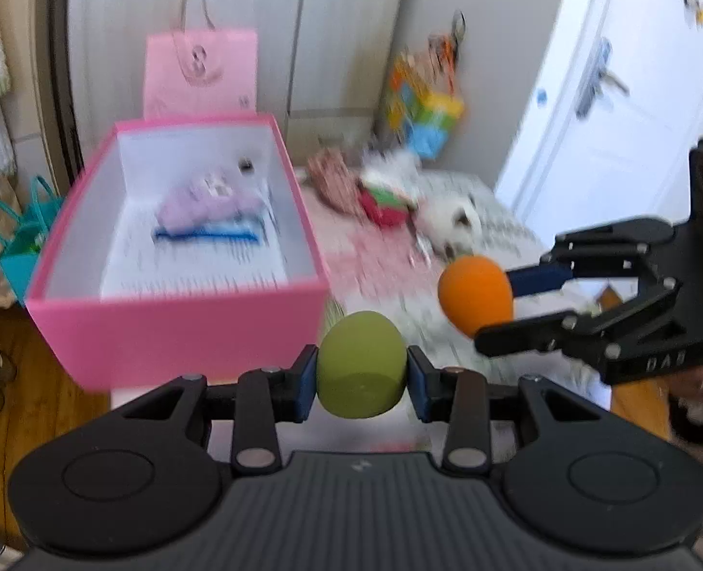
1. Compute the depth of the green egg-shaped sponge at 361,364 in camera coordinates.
13.4 centimetres
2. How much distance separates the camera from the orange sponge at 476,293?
18.4 centimetres
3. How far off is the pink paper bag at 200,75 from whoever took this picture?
79.0 centimetres
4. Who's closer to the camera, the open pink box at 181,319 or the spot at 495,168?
The open pink box at 181,319
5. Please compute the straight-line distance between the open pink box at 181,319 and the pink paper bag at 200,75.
87.8 centimetres
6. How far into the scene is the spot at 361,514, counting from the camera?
4.7 centimetres
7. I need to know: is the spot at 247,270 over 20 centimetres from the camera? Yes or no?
Yes
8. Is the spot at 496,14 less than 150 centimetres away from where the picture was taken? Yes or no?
Yes
